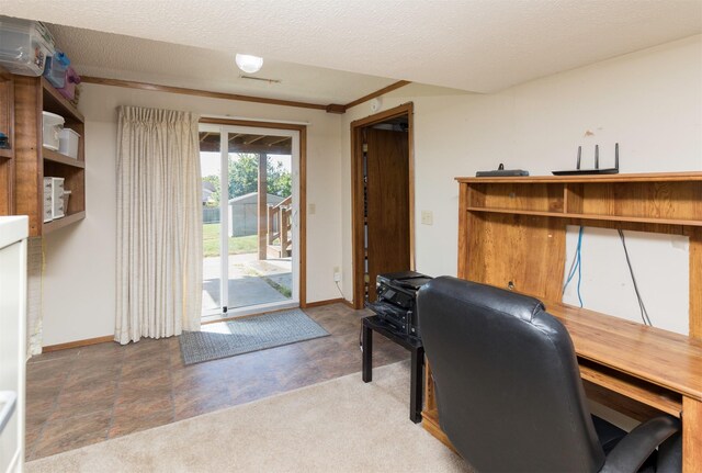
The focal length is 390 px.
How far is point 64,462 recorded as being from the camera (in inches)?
73.7

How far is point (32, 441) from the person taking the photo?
2.04 metres

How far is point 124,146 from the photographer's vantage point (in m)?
3.29

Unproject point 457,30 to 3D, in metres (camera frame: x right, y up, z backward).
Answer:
(0.45, 0.86, -1.62)

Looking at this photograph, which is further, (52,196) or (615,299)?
(52,196)

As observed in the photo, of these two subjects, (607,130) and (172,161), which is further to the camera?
(172,161)

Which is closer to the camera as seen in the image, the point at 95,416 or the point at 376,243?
the point at 95,416

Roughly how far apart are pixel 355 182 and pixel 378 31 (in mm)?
2622

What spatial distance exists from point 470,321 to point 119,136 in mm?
3332

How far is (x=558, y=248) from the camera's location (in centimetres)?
225

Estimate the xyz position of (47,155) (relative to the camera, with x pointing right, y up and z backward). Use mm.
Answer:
(-1773, 475, -2273)

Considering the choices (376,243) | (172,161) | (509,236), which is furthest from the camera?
(376,243)

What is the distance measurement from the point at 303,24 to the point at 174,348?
2.81 m

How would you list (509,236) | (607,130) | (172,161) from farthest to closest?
(172,161)
(509,236)
(607,130)

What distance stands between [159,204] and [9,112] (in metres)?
1.48

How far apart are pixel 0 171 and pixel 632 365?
300 cm

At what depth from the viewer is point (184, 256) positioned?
11.8ft

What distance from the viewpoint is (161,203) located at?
3447 millimetres

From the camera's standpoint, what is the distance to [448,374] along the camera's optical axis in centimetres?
132

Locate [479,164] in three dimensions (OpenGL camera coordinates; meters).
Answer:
(0.91, 0.51, -2.75)

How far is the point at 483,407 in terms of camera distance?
3.96ft

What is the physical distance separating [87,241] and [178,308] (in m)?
0.94

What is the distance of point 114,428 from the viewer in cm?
216
